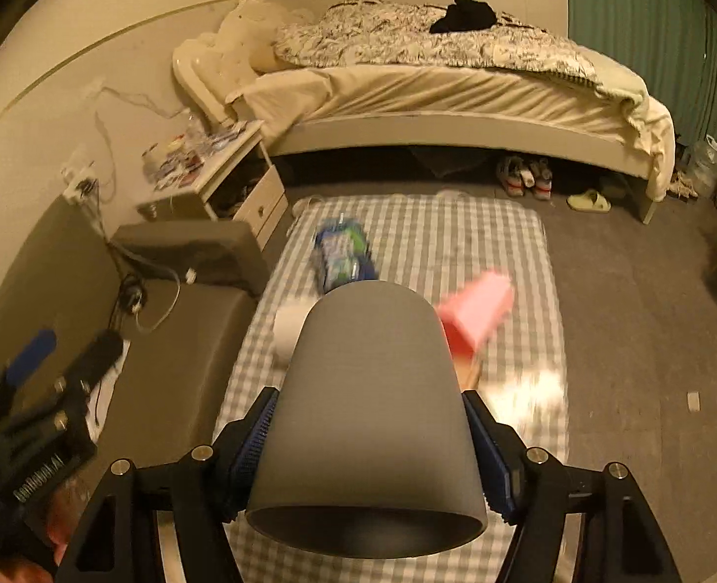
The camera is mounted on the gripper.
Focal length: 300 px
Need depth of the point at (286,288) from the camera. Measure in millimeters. 419 mm
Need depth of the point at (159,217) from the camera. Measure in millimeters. 924 mm
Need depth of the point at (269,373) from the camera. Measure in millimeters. 348 mm
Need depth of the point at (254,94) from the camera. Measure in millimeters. 1065 mm
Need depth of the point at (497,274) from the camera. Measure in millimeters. 310 mm
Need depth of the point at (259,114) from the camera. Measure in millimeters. 1119 mm
